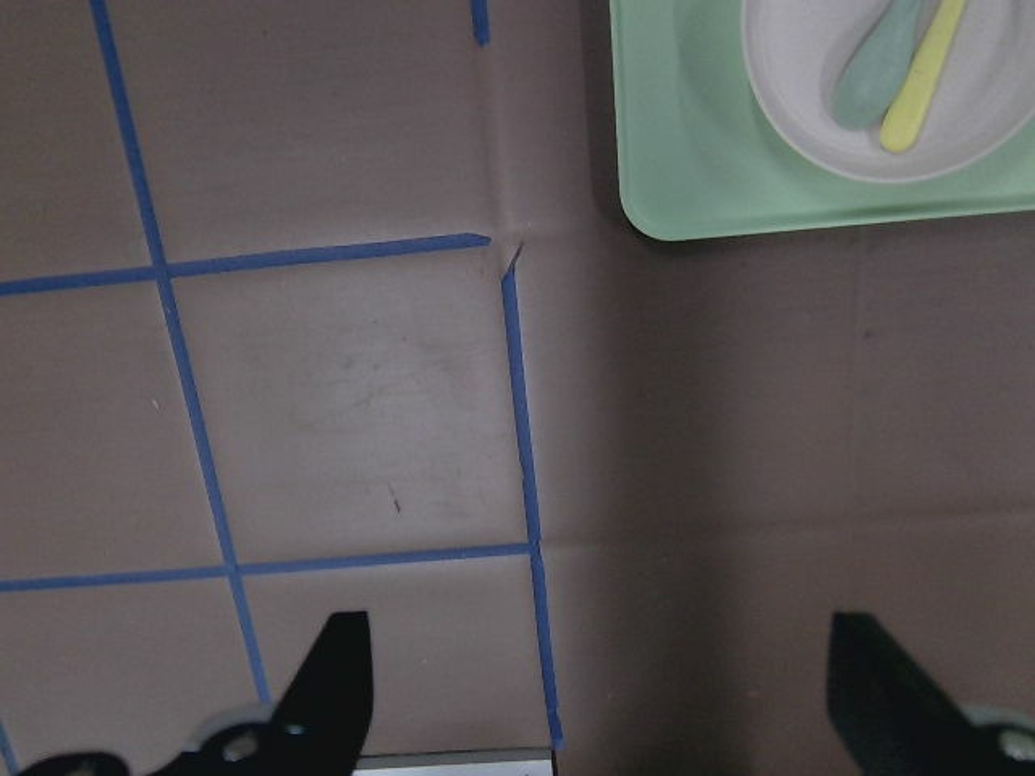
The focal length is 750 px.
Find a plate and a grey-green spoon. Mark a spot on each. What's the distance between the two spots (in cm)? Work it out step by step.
Plate: at (799, 41), depth ≈ 48.6 cm
Grey-green spoon: at (875, 73), depth ≈ 48.9 cm
Offset in the image plane ≈ 5.5 cm
Depth offset = 48.9 - 48.6 = 0.3 cm
Distance = sqrt(offset in the image plane^2 + depth offset^2) = sqrt(5.5^2 + 0.3^2) = 5.5 cm
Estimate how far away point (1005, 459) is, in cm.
57.0
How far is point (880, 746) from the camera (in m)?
0.124
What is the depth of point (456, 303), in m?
0.550
